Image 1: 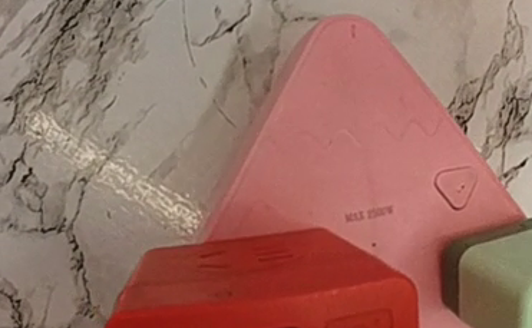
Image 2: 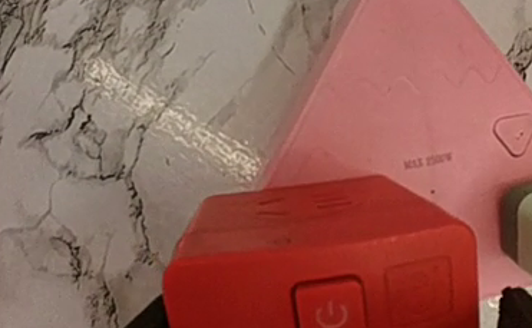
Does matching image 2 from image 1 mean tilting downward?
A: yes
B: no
A: yes
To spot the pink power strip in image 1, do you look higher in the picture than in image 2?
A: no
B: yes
A: no
